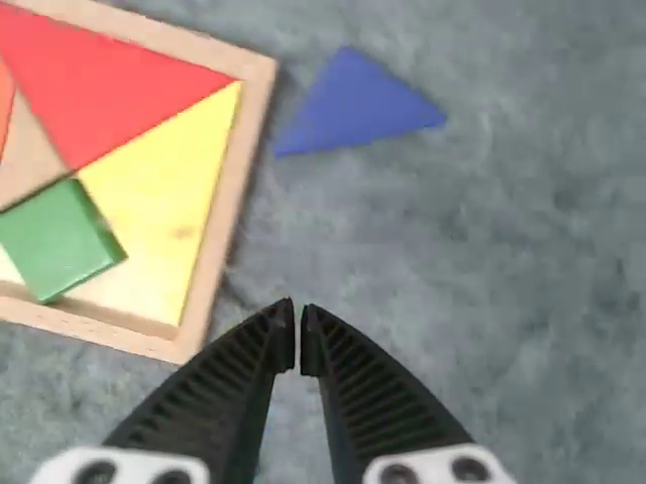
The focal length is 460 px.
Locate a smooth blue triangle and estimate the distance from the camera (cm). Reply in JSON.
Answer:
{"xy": [354, 100], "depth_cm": 16.7}

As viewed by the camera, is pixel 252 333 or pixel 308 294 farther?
pixel 308 294

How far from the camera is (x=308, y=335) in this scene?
11.7 cm

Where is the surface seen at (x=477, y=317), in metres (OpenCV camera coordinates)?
(0.065, 0.033, 0.187)

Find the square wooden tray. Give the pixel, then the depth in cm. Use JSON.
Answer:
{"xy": [235, 193], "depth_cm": 17.1}

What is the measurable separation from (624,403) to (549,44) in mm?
149

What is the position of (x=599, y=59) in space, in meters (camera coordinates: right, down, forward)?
(0.106, -0.067, 0.173)

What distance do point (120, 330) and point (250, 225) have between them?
0.06m

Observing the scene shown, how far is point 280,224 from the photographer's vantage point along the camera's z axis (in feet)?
0.59

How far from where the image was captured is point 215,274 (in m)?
0.18

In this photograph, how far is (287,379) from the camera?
19.1cm

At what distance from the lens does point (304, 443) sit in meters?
0.19

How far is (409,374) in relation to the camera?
0.10 m

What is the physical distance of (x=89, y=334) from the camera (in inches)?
6.98

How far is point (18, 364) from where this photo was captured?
189 millimetres

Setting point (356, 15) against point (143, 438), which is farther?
point (356, 15)

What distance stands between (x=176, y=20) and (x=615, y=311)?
20.5cm

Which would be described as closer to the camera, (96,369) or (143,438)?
(143,438)

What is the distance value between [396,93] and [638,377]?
154mm
